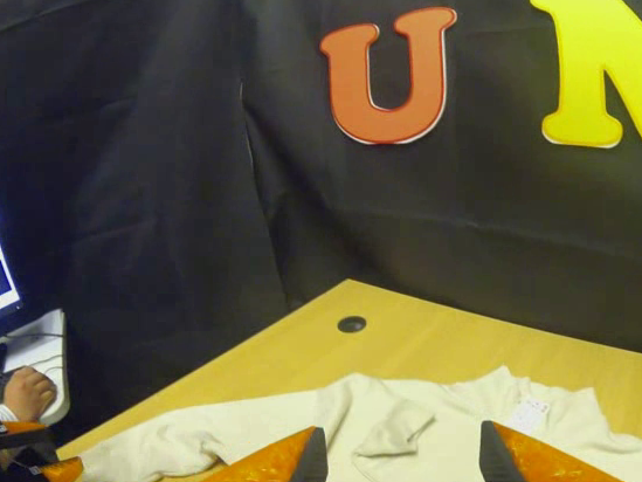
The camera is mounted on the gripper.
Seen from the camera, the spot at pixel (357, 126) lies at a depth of 74.9 cm.
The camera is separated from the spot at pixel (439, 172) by 64.3 cm.
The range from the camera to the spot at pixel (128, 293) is 101.8 cm.
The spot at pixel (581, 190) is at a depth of 45.7 cm.
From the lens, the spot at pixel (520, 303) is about 59.8 cm away.
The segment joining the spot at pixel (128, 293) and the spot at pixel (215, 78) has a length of 72.4 cm.
